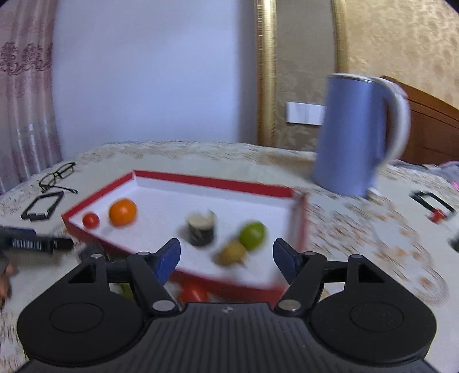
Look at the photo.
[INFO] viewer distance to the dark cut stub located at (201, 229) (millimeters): 237
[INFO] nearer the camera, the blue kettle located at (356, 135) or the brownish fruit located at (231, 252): brownish fruit
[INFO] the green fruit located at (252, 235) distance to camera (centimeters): 23.1
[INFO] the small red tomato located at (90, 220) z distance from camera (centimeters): 26.6
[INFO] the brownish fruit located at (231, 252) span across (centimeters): 2.9
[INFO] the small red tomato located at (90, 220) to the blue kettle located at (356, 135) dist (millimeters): 458
